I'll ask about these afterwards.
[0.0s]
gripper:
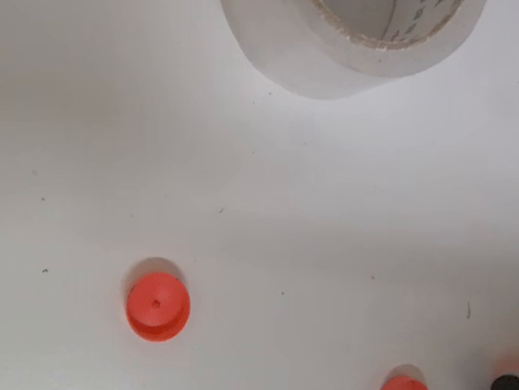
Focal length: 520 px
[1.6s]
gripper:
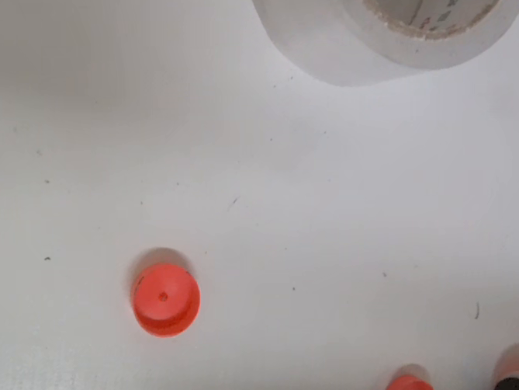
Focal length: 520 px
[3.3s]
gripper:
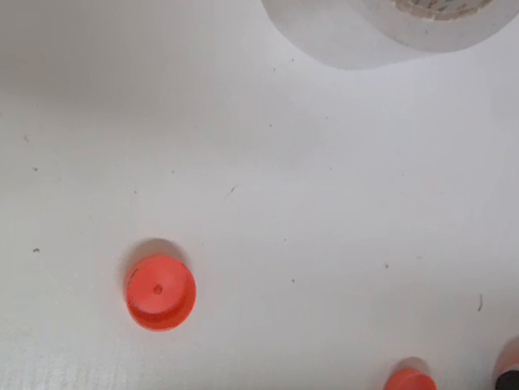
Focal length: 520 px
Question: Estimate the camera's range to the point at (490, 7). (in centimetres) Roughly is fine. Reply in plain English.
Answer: Close to 19 centimetres.

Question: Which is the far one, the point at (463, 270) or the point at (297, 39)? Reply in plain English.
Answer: The farther one is the point at (463, 270).

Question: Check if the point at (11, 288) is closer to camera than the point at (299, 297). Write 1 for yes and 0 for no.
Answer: 1

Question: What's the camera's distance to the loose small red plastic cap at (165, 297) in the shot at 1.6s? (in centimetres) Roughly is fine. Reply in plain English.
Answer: It's about 20 centimetres away.

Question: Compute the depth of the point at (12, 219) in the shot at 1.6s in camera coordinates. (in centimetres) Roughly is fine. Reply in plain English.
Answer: I'd say 17 centimetres.

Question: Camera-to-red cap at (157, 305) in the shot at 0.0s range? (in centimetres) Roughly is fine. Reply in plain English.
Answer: 21 centimetres, roughly.

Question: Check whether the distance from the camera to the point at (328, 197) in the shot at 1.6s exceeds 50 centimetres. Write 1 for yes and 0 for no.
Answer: 0

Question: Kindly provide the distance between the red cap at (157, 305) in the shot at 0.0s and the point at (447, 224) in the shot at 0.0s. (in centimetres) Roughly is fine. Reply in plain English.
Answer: They're about 15 centimetres apart.

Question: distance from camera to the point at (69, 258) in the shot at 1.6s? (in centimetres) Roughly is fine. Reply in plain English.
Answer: Around 18 centimetres.

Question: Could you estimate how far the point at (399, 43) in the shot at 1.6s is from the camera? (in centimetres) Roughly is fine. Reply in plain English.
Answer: Maybe 18 centimetres.

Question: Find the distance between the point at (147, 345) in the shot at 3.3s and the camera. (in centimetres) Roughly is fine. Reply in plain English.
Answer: 19 centimetres, roughly.

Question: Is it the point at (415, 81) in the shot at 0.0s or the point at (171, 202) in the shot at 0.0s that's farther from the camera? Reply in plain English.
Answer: Looks like the point at (415, 81) in the shot at 0.0s.

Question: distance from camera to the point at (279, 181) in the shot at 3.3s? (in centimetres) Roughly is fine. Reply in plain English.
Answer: It's 21 centimetres away.

